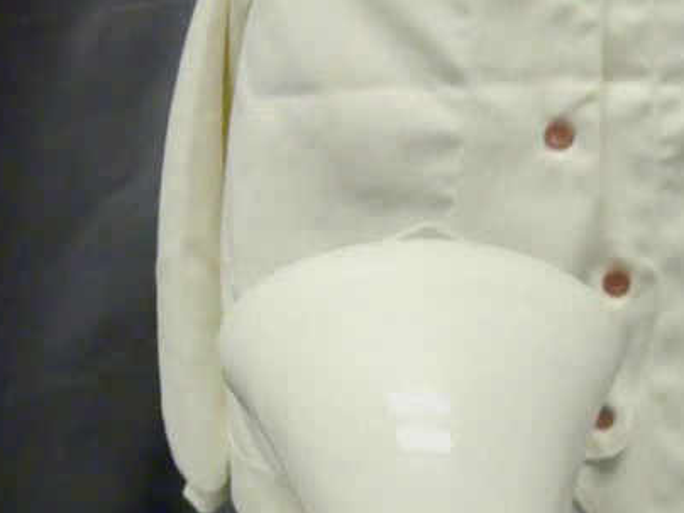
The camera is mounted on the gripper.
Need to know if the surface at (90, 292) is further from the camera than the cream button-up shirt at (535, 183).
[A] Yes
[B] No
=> A
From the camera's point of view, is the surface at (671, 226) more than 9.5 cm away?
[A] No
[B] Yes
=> B
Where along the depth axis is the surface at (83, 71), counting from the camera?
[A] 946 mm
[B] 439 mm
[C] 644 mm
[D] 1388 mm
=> B
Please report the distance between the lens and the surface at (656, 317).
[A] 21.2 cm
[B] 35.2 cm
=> A
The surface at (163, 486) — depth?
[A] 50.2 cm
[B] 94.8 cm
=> A
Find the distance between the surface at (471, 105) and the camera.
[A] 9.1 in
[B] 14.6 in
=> A
